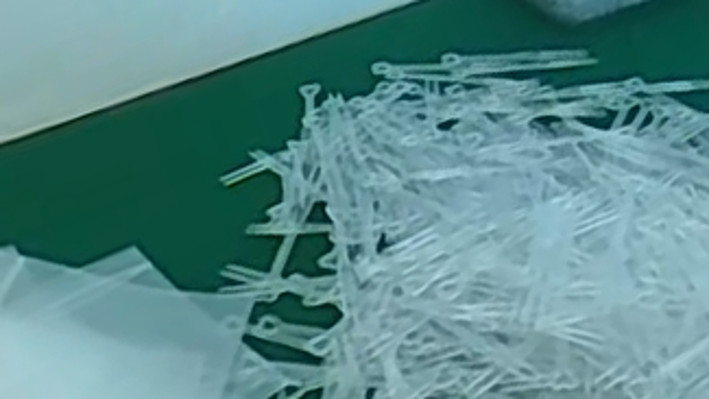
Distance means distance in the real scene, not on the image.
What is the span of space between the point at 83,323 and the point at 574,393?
21.6cm

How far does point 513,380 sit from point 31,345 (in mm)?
205

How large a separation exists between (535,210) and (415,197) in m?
0.07

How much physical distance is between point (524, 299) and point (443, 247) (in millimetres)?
53

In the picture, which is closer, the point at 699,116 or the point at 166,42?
the point at 699,116

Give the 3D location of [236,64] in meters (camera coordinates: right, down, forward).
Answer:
(-0.069, -0.080, 0.734)

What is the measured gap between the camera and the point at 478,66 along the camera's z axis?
710 mm

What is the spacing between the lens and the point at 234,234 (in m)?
0.61

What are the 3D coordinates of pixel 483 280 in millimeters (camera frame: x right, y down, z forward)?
(56, 35, 532)

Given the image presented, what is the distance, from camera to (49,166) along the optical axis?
0.71m

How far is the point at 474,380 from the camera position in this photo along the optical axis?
50.7cm

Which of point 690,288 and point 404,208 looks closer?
point 690,288

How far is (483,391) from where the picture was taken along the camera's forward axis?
0.50 metres

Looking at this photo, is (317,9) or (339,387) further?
(317,9)

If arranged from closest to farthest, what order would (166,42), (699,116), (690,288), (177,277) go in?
(690,288), (177,277), (699,116), (166,42)

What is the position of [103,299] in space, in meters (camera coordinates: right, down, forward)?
(-0.111, 0.044, 0.569)

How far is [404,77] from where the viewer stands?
0.70m

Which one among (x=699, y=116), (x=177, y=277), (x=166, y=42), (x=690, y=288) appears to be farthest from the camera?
(x=166, y=42)

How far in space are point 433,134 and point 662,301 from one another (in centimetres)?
18.6

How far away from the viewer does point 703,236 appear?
52.7 centimetres

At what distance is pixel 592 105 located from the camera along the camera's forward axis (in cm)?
66.8

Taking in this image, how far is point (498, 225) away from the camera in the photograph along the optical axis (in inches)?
21.76

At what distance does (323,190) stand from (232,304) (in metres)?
0.08
